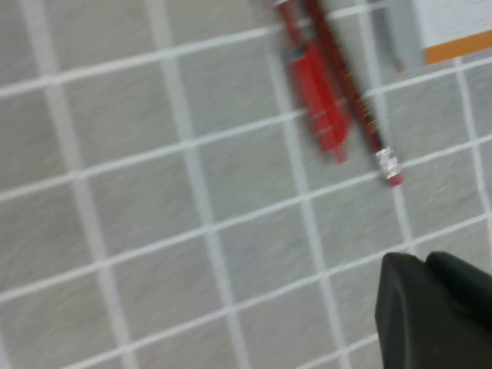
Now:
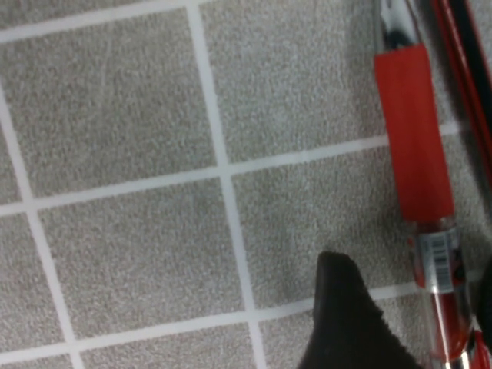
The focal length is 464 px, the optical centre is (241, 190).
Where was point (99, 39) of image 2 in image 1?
out of view
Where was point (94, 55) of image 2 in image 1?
out of view
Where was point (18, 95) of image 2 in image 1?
out of view
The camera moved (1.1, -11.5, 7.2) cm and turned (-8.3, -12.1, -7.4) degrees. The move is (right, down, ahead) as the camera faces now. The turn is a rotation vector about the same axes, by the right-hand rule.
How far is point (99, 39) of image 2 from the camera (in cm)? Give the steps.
In image 1: out of view, so can't triangulate
Depth ≈ 10.5 cm
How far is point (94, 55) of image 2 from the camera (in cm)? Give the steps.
In image 1: out of view, so can't triangulate
Depth ≈ 10.6 cm
